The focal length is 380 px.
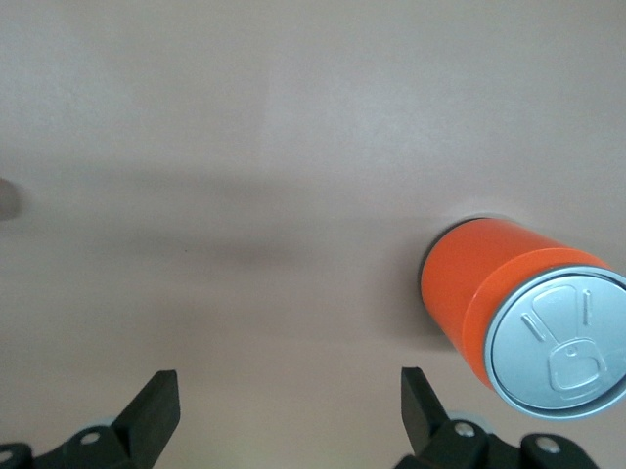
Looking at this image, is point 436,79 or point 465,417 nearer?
point 436,79

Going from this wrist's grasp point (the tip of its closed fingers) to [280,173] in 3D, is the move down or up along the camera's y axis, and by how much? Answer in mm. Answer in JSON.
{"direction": "up", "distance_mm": 147}

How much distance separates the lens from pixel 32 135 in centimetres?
51.6

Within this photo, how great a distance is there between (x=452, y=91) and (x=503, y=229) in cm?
19.4

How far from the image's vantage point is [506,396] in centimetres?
37.9

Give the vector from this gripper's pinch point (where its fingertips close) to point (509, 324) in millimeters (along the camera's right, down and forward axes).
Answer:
(199, 27, 201)

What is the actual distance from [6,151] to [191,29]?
31.0 centimetres

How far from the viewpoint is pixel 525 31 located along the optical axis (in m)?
0.485

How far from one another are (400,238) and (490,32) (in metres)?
0.294

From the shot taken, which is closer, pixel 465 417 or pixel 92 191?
pixel 92 191

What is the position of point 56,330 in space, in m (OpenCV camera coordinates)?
(-0.405, 0.148, 0.586)

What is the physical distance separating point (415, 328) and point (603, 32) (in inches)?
18.55

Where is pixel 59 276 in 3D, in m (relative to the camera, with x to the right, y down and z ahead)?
(-0.386, 0.060, 0.565)

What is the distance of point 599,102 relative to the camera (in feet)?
1.657

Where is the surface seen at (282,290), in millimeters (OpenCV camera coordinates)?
(-50, 82, 569)

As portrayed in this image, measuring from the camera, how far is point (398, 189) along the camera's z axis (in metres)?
0.533

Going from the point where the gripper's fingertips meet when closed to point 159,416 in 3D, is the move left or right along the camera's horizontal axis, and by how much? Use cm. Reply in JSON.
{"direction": "left", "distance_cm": 4.4}

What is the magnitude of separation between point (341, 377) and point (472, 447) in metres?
0.534

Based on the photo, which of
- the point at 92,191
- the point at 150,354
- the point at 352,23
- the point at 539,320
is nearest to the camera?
the point at 539,320

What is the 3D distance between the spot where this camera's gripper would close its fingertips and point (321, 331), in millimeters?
430

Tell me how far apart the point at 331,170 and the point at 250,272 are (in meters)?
0.190

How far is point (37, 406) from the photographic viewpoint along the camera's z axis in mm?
618

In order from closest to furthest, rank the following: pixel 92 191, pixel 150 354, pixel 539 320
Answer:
pixel 539 320 < pixel 92 191 < pixel 150 354

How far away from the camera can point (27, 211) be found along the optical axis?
541mm

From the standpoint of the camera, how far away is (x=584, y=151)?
20.48 inches

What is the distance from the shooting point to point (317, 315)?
0.578 m

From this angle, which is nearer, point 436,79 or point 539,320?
point 539,320
